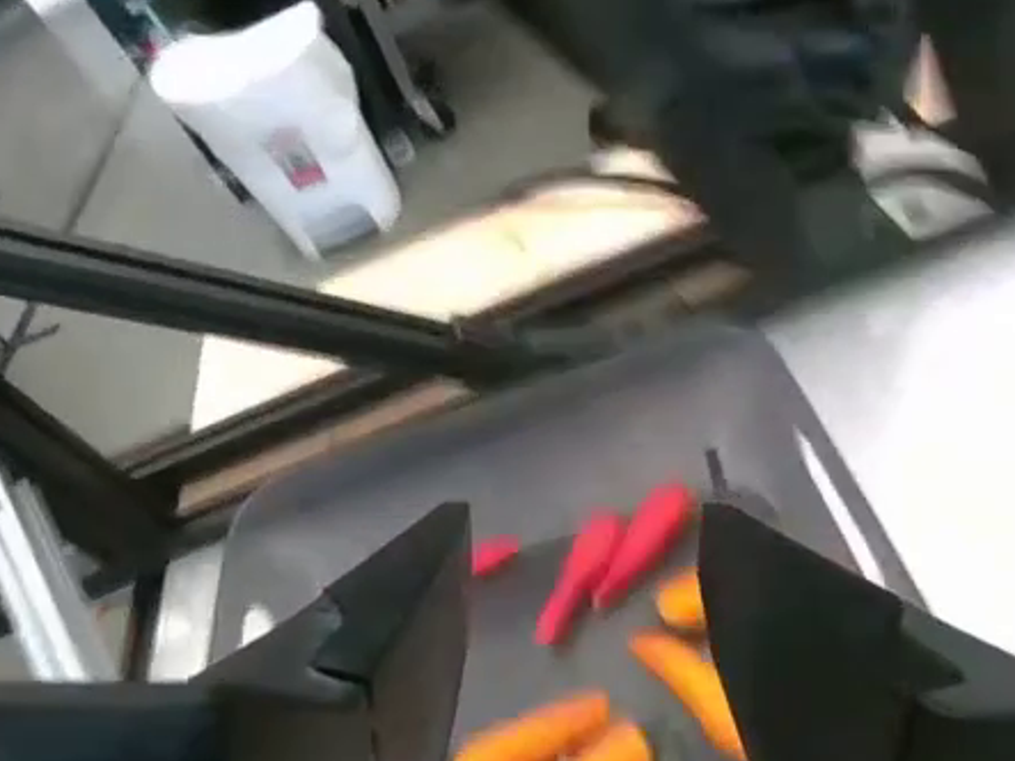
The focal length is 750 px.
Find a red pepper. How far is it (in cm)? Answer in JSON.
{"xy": [601, 532], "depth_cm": 28.8}
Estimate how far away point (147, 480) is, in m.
0.380
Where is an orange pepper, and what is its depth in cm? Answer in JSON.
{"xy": [509, 750], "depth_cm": 24.3}
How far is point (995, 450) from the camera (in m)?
0.267
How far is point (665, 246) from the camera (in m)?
0.372
